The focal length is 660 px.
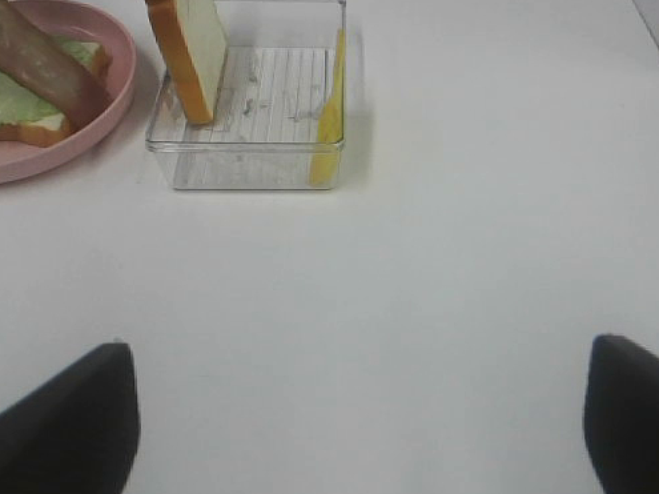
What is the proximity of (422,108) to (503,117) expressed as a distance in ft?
0.210

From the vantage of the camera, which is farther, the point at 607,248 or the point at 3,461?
the point at 607,248

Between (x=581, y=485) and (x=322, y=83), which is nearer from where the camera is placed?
(x=581, y=485)

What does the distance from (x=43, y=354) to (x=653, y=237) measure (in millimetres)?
385

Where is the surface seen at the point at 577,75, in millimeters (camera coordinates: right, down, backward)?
(207, -144, -545)

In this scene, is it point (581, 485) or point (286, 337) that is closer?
point (581, 485)

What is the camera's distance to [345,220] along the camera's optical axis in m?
0.451

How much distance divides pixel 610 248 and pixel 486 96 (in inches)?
6.59

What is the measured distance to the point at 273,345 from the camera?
392 mm

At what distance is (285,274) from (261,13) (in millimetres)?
254

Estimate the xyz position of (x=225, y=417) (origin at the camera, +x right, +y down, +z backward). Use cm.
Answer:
(-5.5, 9.1, -36.5)

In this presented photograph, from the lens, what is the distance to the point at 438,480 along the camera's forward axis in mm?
341

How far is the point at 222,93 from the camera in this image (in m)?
0.536

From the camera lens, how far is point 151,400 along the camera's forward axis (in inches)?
14.66

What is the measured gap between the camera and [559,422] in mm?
358

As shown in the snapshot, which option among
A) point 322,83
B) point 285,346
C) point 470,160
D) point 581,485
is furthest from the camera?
point 322,83

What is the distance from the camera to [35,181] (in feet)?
1.566

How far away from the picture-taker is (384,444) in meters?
0.353

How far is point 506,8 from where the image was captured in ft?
1.990

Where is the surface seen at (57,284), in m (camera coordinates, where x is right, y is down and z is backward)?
(-0.167, 0.022, -0.422)

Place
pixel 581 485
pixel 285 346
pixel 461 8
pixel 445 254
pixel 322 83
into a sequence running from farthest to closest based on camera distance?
pixel 461 8 > pixel 322 83 > pixel 445 254 > pixel 285 346 > pixel 581 485

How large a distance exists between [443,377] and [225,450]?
12.4 cm

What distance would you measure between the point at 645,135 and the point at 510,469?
293mm
